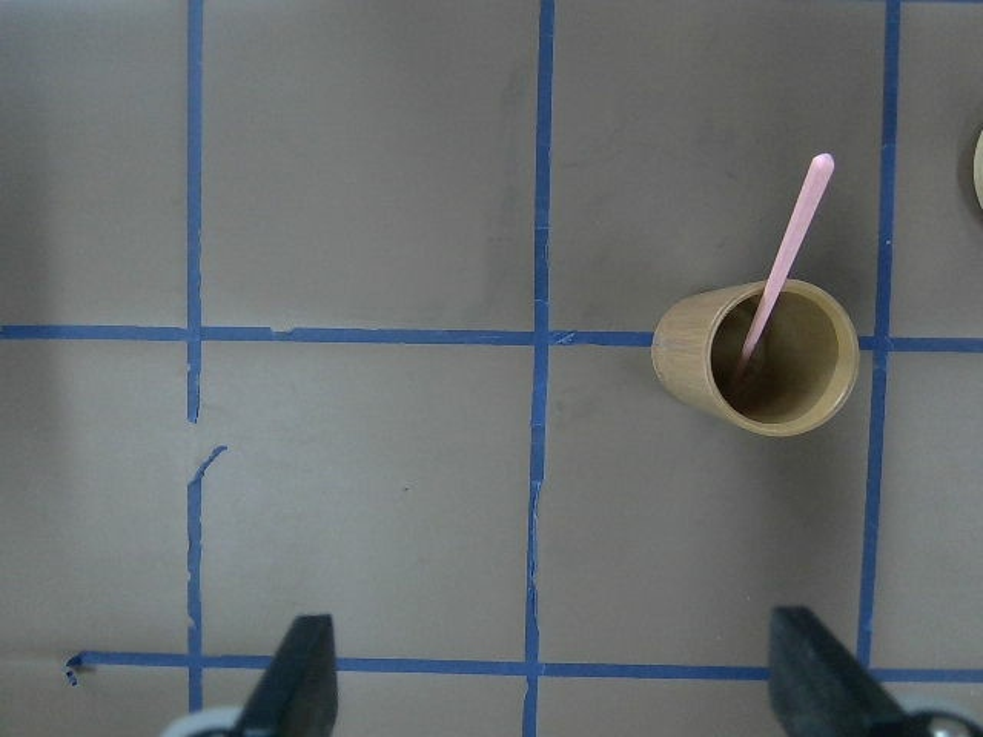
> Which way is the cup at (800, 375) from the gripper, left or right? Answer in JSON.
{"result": "right"}
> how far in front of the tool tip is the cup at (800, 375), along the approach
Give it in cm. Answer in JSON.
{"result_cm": 27}
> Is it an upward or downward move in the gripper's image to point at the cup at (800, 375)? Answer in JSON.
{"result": "up"}
